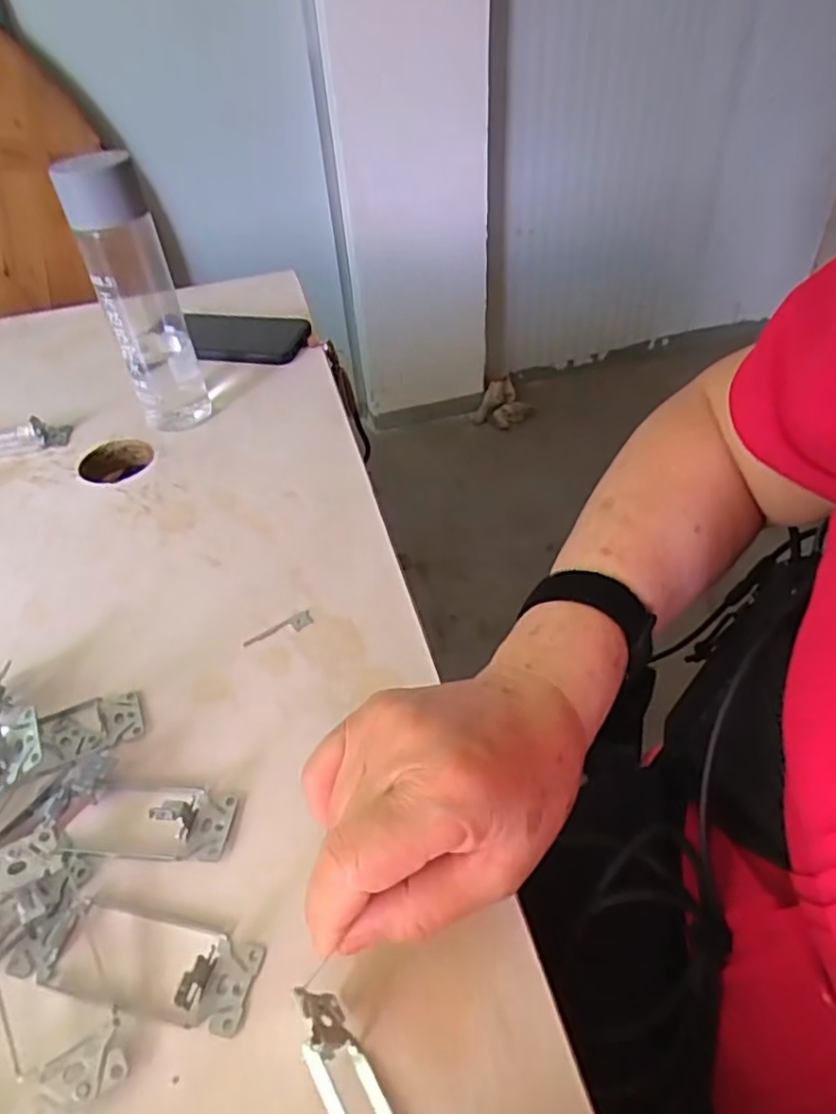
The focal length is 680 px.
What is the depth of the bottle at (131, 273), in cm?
54.3
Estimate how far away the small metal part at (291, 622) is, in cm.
41.6
